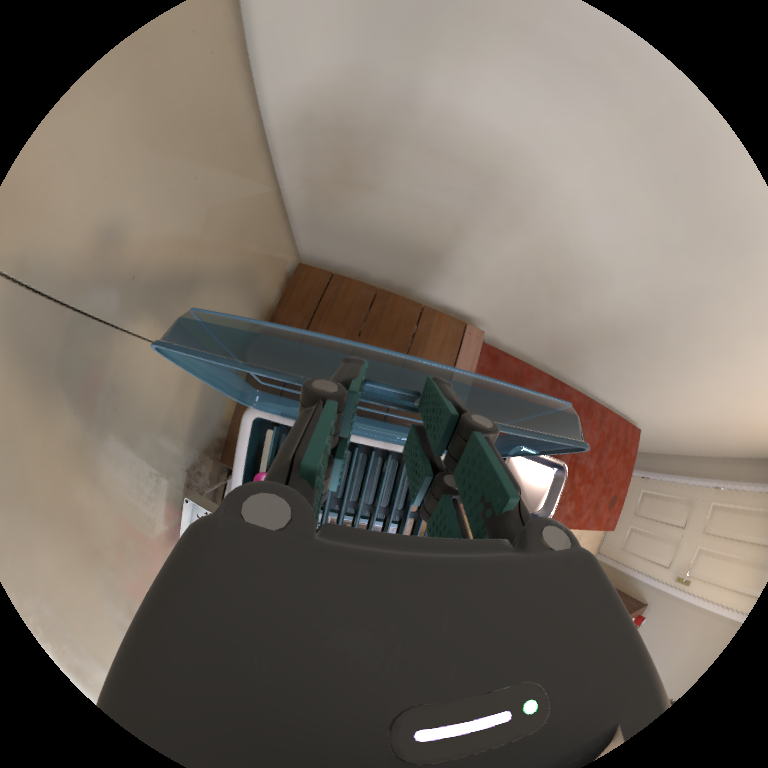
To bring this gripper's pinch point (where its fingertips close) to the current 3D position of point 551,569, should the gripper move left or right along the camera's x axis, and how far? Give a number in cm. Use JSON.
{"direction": "right", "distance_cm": 2.7}

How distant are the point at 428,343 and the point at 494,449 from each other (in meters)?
0.682

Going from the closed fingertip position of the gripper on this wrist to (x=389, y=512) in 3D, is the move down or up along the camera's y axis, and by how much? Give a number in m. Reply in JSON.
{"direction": "down", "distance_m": 0.199}

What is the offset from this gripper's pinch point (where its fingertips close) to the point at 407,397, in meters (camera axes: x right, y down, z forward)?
(0.011, -0.013, 0.016)

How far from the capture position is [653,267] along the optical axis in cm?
25.9

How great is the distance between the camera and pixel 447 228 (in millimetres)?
458

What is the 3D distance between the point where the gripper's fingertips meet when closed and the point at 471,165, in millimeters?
419

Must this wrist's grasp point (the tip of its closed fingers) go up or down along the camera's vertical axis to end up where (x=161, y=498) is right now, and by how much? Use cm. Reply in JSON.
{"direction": "down", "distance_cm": 23.4}

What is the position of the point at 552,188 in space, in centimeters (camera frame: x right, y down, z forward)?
(26.1, -30.2, 26.1)

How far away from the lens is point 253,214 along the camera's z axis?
0.416 metres

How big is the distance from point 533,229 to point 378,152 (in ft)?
1.004

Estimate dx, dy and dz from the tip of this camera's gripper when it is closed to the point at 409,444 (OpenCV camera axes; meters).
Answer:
(0.012, 0.013, 0.013)

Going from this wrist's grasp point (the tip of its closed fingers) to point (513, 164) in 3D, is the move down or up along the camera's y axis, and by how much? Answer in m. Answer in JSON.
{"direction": "up", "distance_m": 0.348}

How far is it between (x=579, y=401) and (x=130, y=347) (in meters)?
1.376

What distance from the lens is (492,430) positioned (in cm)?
8.6

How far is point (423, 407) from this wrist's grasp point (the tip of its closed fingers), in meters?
0.021

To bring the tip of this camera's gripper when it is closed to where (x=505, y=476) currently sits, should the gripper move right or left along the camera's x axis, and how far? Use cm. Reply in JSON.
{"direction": "right", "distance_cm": 3.1}

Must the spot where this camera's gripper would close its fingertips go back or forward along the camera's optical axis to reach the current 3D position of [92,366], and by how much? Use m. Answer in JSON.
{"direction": "forward", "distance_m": 0.054}

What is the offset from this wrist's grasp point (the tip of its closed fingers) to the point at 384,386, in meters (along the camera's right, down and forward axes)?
(-0.001, -0.019, 0.010)

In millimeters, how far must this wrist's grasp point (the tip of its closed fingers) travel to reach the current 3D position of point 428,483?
36
